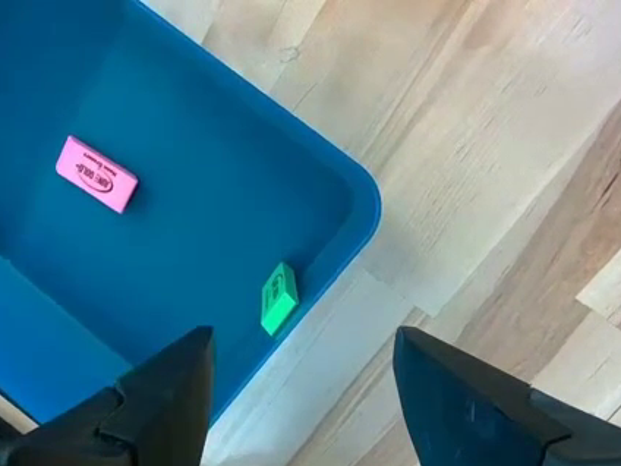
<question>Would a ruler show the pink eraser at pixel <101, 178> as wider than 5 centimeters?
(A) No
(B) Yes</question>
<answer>(A) No</answer>
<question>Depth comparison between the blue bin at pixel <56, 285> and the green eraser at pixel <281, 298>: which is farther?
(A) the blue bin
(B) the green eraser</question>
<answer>(A) the blue bin</answer>
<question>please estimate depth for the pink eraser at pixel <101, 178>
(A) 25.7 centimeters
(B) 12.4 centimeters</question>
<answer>(A) 25.7 centimeters</answer>
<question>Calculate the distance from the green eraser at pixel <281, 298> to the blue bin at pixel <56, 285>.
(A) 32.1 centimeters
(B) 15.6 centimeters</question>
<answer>(B) 15.6 centimeters</answer>
